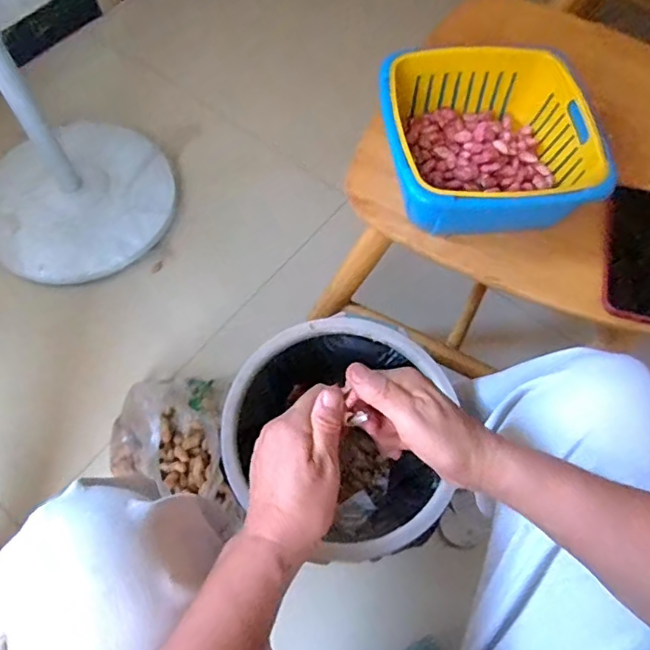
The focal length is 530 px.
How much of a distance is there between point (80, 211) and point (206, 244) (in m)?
0.236

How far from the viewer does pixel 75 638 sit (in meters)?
0.313

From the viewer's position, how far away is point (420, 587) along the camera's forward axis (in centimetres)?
83.3

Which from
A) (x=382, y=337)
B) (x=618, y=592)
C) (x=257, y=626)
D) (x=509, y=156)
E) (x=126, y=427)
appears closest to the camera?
(x=257, y=626)

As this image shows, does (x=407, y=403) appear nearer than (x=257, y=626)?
No

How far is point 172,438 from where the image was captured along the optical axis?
0.829 meters

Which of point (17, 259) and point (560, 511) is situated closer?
point (560, 511)

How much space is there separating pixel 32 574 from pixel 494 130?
0.560m

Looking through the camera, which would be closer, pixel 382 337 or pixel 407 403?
pixel 407 403

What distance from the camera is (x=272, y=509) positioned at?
0.347 m

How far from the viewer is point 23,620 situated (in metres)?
0.330

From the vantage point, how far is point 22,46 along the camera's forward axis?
1.254 meters

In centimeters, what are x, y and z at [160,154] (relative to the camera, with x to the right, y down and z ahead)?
(-32.7, -33.9, 105.9)

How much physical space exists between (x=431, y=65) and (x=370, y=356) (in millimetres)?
329

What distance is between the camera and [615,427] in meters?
0.397

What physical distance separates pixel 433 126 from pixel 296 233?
1.998 feet

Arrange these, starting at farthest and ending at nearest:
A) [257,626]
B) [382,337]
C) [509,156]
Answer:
[382,337]
[509,156]
[257,626]

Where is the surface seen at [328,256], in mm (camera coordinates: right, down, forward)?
(6, -115, 891)

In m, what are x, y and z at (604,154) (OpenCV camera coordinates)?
(0.254, -0.155, 0.483)

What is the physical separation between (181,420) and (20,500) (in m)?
0.265

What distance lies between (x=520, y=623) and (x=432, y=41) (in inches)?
29.84

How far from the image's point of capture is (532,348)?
0.881m

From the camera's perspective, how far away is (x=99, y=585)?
0.319m
